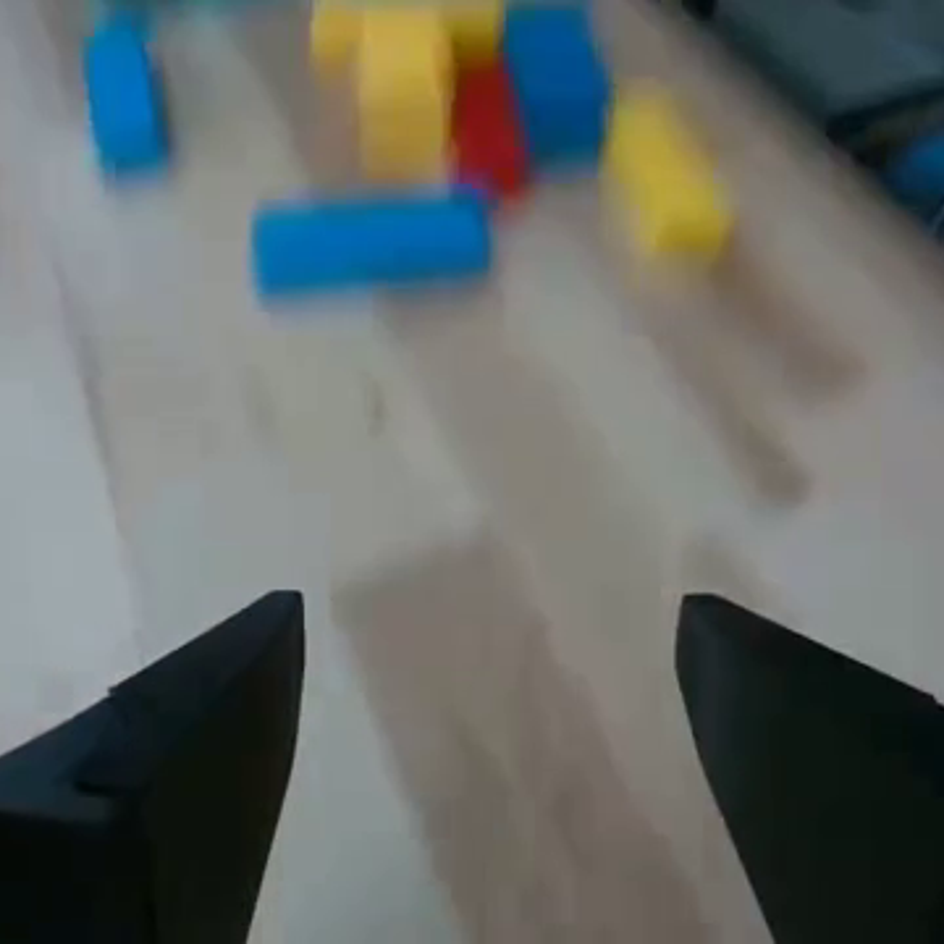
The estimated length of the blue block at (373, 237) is seven centimetres.
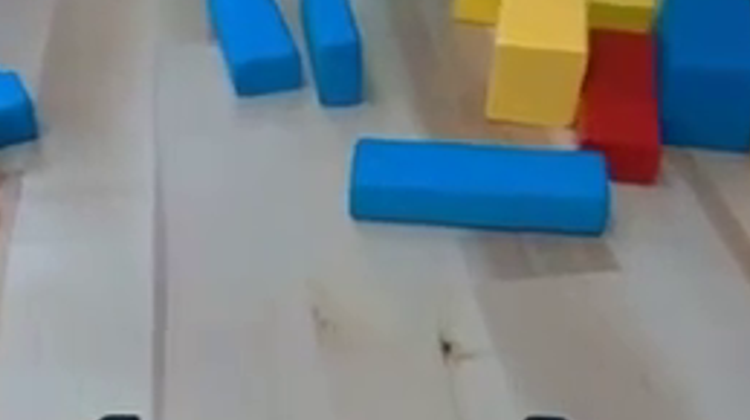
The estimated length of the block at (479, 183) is seven centimetres.
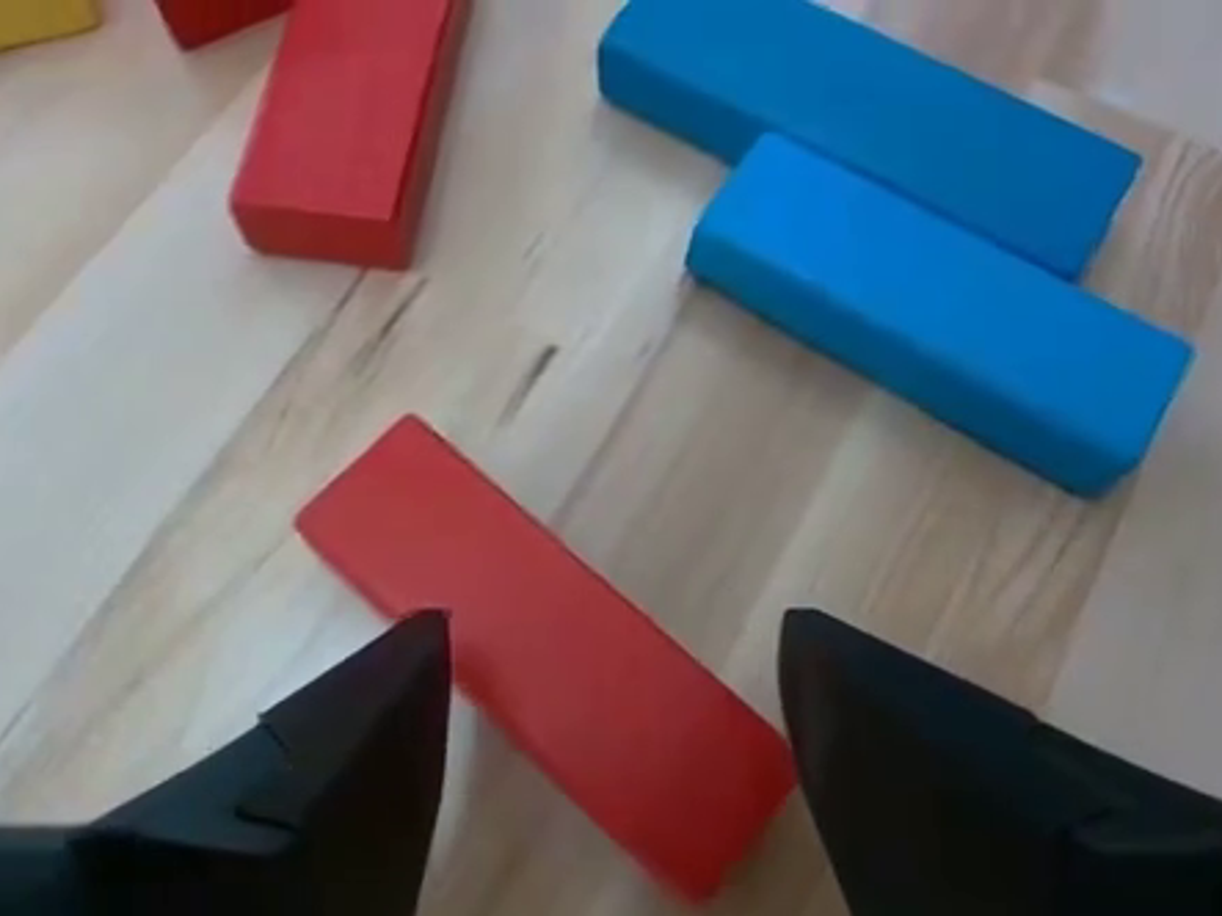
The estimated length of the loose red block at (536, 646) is eight centimetres.
